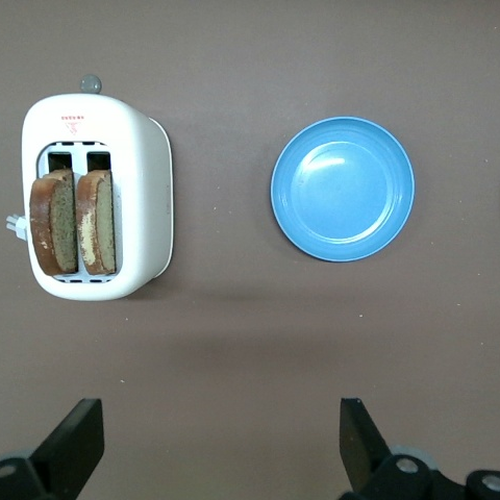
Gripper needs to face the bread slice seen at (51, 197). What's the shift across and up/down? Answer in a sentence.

In the wrist camera view, aligning the jaws with the bread slice seen at (51, 197) takes a move of 175 mm left and 97 mm up.

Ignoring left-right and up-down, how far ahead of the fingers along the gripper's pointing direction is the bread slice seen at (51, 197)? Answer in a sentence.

Looking down the gripper's axis, the fingertips are behind the bread slice seen at (51, 197) by 223 mm.

